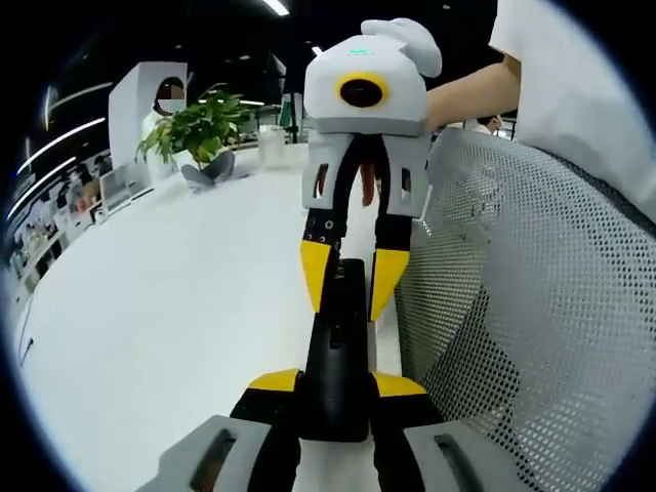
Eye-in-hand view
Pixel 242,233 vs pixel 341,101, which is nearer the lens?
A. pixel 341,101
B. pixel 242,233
A. pixel 341,101
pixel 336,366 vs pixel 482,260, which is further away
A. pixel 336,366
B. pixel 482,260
B. pixel 482,260
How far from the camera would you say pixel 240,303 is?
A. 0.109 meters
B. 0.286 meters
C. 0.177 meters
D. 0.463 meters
C. 0.177 meters
